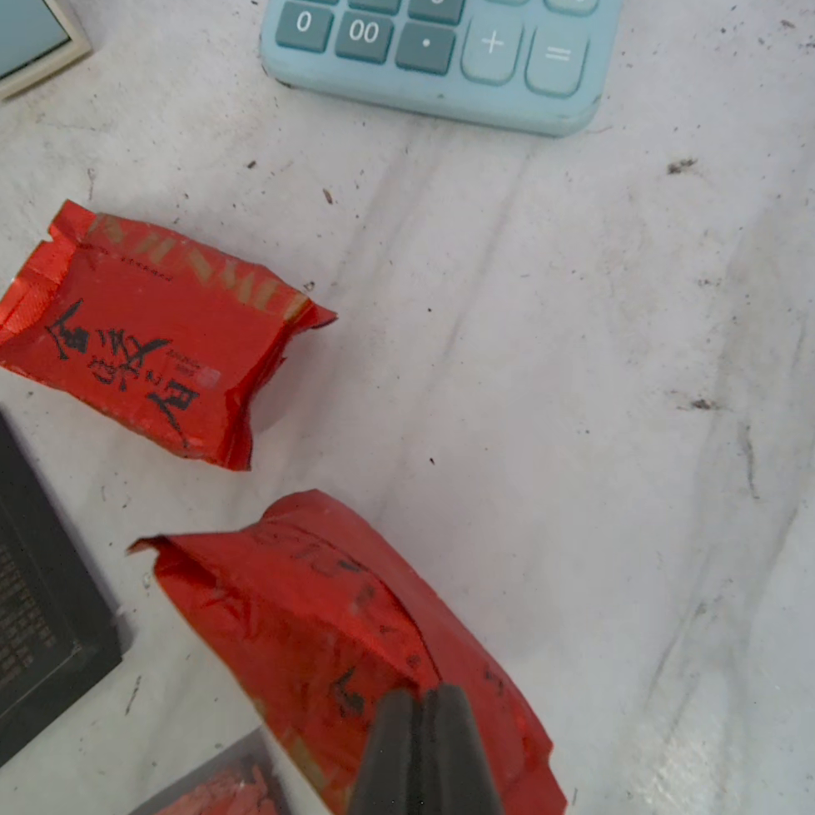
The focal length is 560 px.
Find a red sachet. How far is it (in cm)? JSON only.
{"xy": [135, 320], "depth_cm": 16.1}
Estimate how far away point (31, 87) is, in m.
0.212
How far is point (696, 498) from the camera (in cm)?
16.1
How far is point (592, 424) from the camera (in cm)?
16.8
